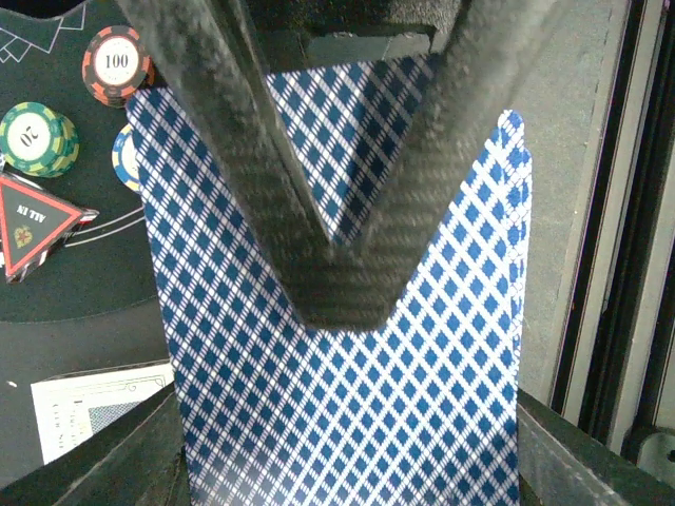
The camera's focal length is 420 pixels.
Q: Lateral offset direction of the deck near (422,401) relative to the TCP: left or right? Format: JSON
A: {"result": "right"}
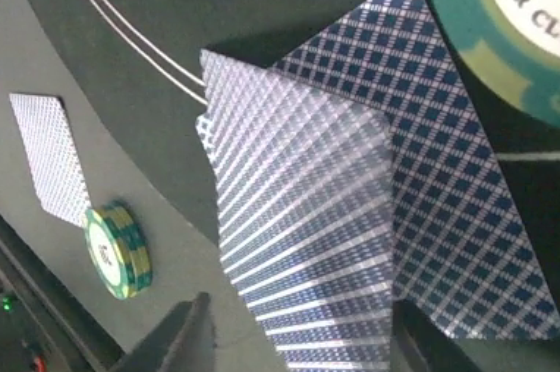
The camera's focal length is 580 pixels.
Q: Lateral offset direction of the flat card near (461,173) relative to the TCP: left or right? Format: JSON
A: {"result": "right"}
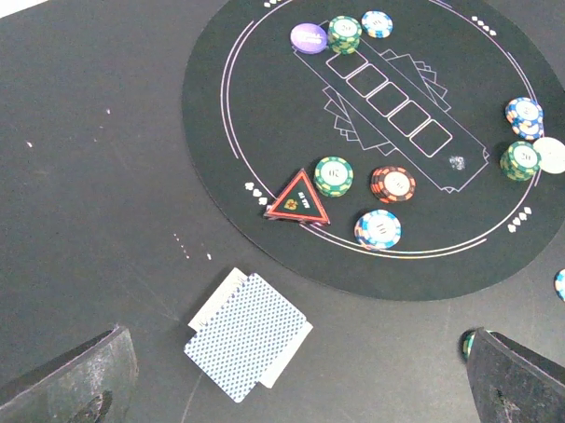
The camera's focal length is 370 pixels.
Q: Lateral offset direction of the cards near (247,334) relative to the TCP: left or right? Format: JSON
A: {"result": "left"}
